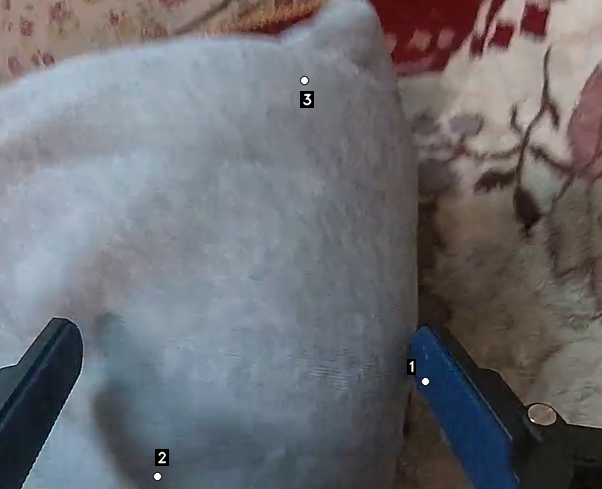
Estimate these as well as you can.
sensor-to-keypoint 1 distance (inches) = 4.4
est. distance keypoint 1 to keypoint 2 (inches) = 3.0
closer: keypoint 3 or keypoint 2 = keypoint 2
